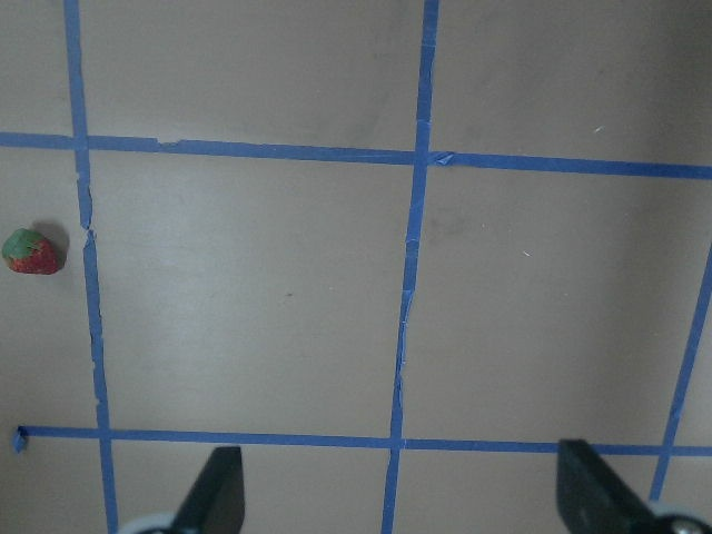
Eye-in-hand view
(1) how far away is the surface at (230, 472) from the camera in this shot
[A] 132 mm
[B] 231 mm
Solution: A
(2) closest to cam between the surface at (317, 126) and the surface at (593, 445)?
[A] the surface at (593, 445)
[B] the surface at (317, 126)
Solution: B
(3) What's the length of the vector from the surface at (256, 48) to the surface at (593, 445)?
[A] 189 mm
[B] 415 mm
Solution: B
